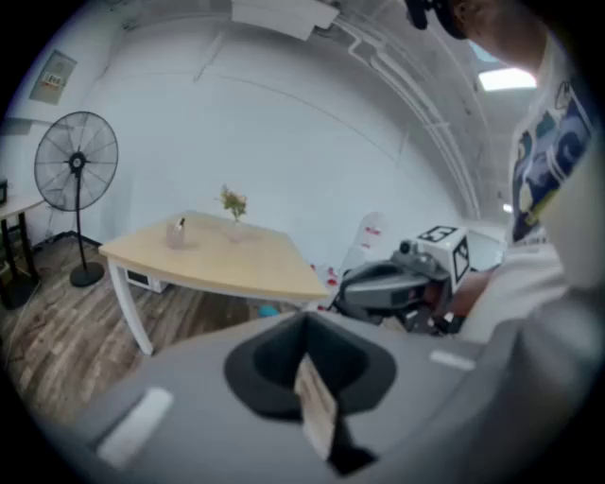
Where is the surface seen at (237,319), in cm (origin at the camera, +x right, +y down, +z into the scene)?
(-60.3, 71.1, 115.6)

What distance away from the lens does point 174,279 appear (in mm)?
388

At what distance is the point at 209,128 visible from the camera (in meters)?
0.96

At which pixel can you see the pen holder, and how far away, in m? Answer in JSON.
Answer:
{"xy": [176, 233], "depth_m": 0.475}

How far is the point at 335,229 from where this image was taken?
169.2 cm

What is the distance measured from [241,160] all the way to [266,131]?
1.199 feet

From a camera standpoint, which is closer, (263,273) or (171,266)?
(171,266)

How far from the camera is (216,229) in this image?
0.90 metres

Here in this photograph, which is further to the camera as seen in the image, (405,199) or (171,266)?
(405,199)

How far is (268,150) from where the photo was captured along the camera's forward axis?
1.21 metres

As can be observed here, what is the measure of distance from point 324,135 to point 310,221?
96.0 cm

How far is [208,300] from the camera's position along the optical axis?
1198 millimetres

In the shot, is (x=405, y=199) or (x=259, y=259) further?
(x=405, y=199)

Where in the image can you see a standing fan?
(75, 165)

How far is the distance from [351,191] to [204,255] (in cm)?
159.9

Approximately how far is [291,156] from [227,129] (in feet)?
2.21

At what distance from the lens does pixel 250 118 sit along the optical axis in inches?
41.36

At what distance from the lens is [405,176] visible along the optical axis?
5.873 ft

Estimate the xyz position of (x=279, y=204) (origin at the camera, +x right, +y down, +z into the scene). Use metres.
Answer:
(-0.240, -0.379, 1.398)
